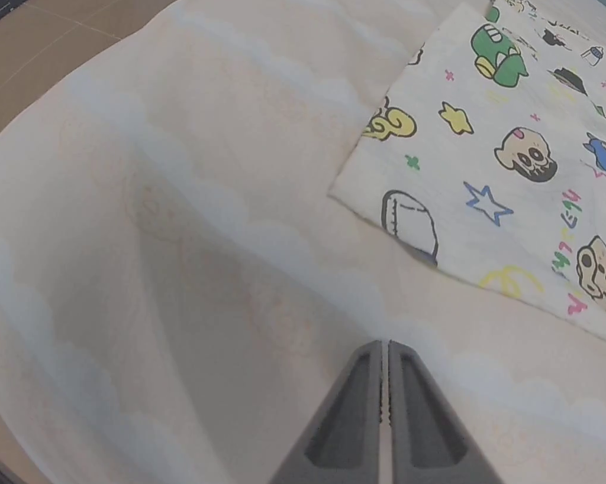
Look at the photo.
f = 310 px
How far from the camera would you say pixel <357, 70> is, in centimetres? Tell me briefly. Pixel <357, 70> sits 15.1 cm from the camera.
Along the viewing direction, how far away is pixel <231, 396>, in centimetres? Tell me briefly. Relative to the camera, pixel <231, 396> sits at a depth of 8.9 cm.
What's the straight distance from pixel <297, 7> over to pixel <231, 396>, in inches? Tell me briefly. Taking depth into account, pixel <297, 7> and pixel <231, 396> are 8.6 in apart.
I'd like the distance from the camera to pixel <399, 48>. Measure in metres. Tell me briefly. The camera sees pixel <399, 48> at a depth of 0.166 m.
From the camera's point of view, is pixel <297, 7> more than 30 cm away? nope
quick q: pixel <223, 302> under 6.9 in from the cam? yep
